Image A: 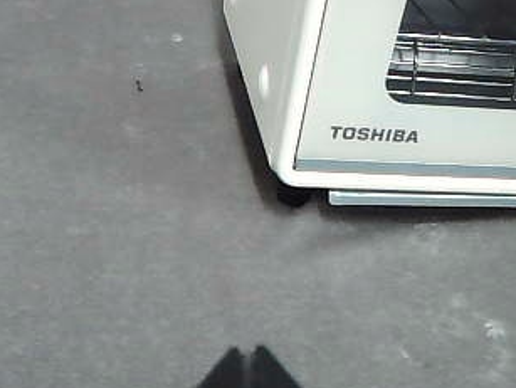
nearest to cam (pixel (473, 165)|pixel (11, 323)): pixel (11, 323)
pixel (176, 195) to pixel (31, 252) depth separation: 5 cm
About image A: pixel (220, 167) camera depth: 40 cm
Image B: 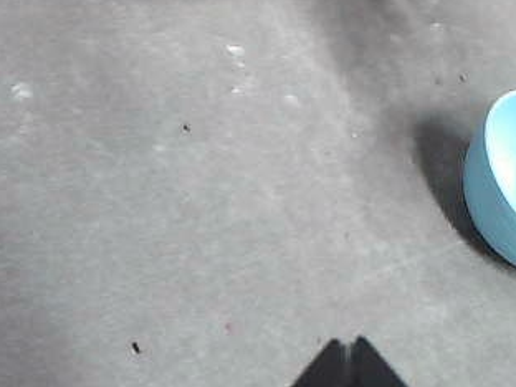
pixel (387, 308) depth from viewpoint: 39 cm
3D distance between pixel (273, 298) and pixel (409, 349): 8 cm
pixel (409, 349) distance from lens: 38 cm
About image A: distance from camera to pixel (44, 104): 43 cm
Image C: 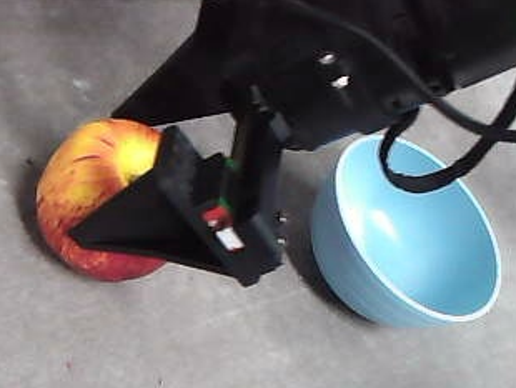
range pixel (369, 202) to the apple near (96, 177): 22 cm
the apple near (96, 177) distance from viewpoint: 32 cm
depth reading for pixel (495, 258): 46 cm
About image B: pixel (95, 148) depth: 38 cm
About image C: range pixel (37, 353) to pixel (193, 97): 14 cm
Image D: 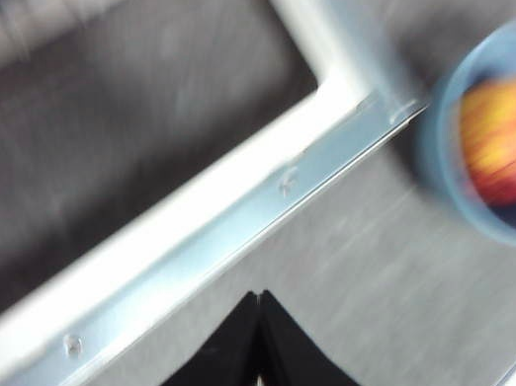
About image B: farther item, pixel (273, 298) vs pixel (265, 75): pixel (265, 75)
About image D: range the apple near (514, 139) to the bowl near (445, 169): 4 cm
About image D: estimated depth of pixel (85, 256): 24 cm
